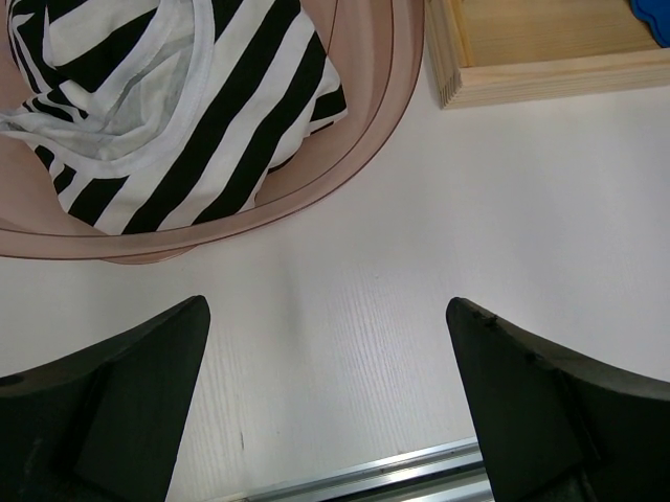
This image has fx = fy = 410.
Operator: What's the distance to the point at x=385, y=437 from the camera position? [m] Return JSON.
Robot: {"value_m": 0.365}
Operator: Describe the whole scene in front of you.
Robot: Your two dark gripper fingers reach in from the lower corners over a white surface with faint grain. At the upper left is a pinkish basket holding a black-and-white striped garment, and at the upper right is a light wooden box with part of a blue object in it. A metallic rail runs along the bottom edge.
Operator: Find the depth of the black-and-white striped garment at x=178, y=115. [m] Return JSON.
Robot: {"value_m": 0.266}
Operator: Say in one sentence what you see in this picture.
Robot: A striped black-and-white garment lies in a pinkish basket on a white surface, with part of a wooden box nearby and two dark gripper fingers in the foreground.
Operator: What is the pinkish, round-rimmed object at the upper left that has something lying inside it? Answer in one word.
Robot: Basket
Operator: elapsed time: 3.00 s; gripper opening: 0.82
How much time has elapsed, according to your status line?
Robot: 3.00 s
